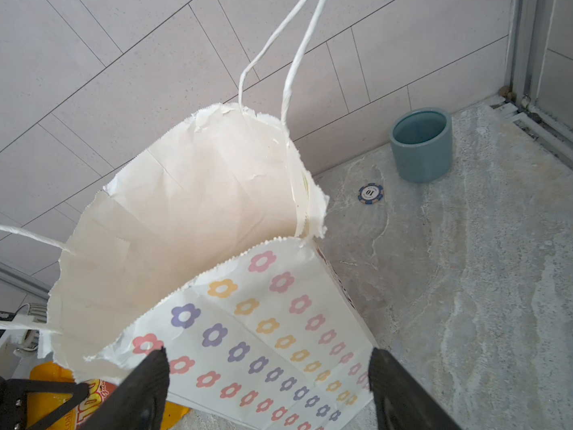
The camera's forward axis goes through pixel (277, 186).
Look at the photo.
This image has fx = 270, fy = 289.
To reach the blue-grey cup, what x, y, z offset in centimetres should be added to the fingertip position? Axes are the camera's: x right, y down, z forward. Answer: 20.4, -13.1, 26.1
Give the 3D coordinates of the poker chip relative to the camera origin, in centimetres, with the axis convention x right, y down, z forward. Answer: 16.8, -2.4, 43.8
